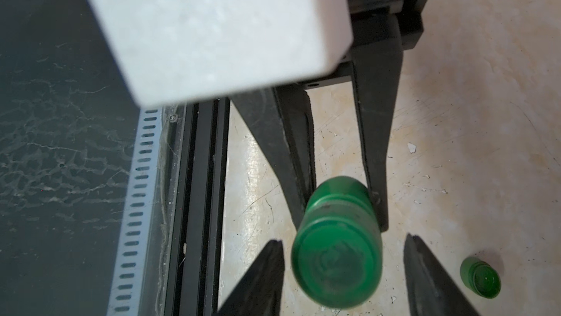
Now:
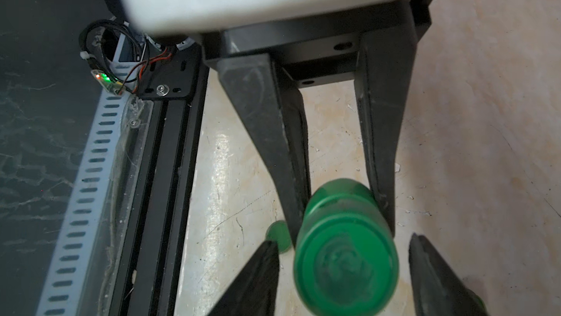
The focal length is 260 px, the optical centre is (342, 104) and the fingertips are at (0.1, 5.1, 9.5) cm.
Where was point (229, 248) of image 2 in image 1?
[261, 224]
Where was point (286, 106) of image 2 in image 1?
[288, 112]
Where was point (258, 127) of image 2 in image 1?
[262, 133]
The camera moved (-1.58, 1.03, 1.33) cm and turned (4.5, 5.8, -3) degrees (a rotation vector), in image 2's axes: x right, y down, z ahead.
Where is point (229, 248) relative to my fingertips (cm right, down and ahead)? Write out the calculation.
Same point in image 1: (261, 224)
Lens distortion: small
With the camera's turn undone = (261, 224) rotated by (-4.5, -5.8, 3) degrees = (220, 250)
Disparity in x = 220 - 229 = -9 px, too small to triangulate
Depth by eye ~ 30.0 cm
Right of the camera ~ -13.0 cm
Down from the camera ~ 15.5 cm
Offset = (right, down, depth) - fingertips = (-13.0, 15.5, 30.0) - (0.1, 5.1, 9.5) = (-13.1, 10.4, 20.5) cm
Would closing now pinch that exact spot? no
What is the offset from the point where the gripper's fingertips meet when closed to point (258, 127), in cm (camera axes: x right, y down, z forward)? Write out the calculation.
Same point in image 1: (262, 133)
Lens distortion: small
With the camera's turn undone = (262, 133) rotated by (-4.5, -5.8, 3) degrees = (229, 150)
Disparity in x = 229 - 258 = -29 px
Pixels from centre = 229 - 342 = -113 px
Depth = (focal length * move right - pixels from centre * move ahead) / disparity = (260 * (-1.58) - (-113) * 1.33) / (-29) = (-410.8 - (-150.29)) / (-29) = -260.51 / (-29) = 9.0 cm
Right of the camera = (x - centre x) * depth / focal length = (258 - 342) * 9.0 / 260 = -2.9 cm
Down from the camera = (y - centre y) * depth / focal length = (127 - 104) * 9.0 / 260 = 0.8 cm
Offset = (right, down, depth) - fingertips = (-2.9, 0.8, 9.0) - (0.1, 5.1, 9.5) = (-3.0, -4.3, -0.5) cm
Would closing now pinch that exact spot? no
